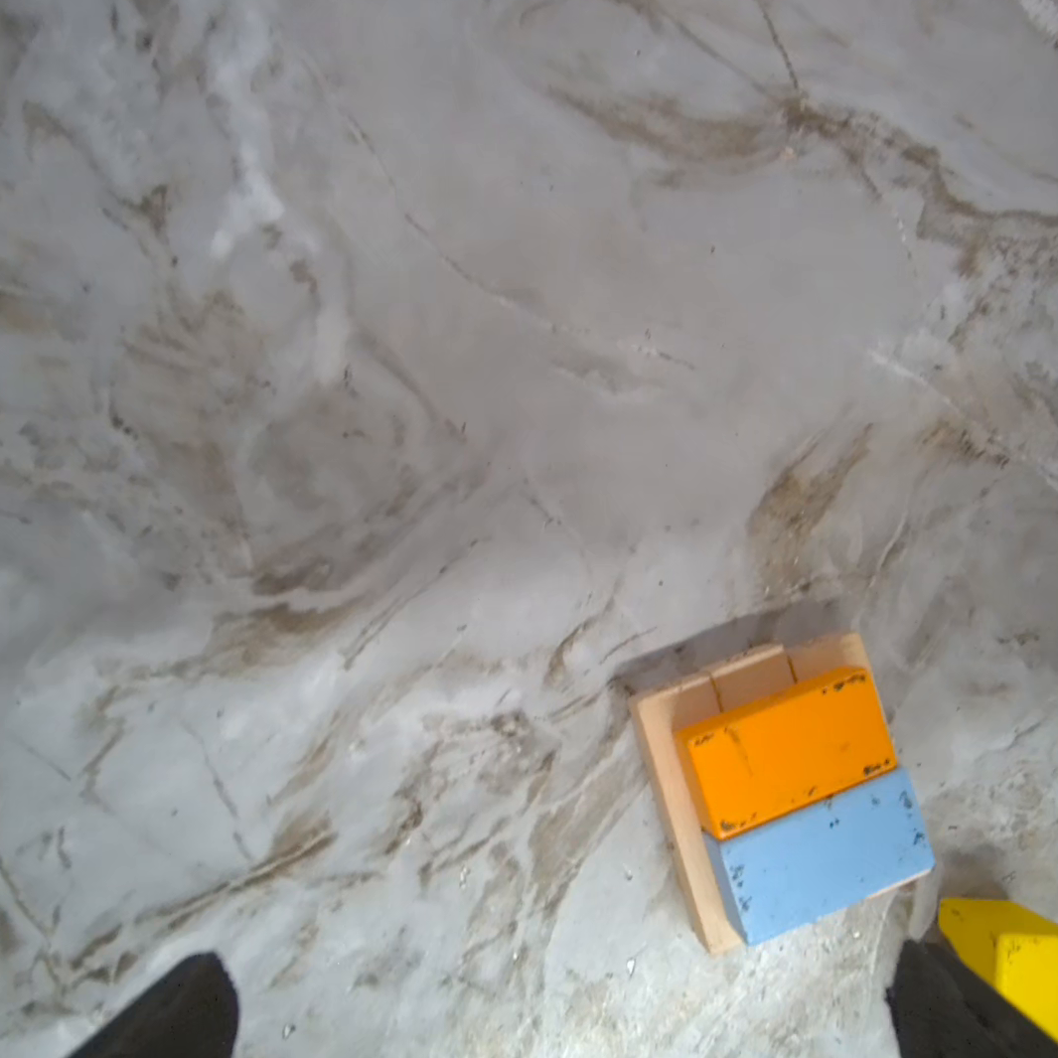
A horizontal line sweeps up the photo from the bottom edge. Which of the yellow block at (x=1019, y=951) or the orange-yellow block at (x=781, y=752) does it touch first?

the yellow block

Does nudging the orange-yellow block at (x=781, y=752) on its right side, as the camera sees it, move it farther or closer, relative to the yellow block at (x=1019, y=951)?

farther

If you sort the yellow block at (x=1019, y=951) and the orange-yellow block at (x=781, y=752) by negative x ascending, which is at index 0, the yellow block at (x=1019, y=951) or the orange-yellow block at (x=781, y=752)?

the yellow block

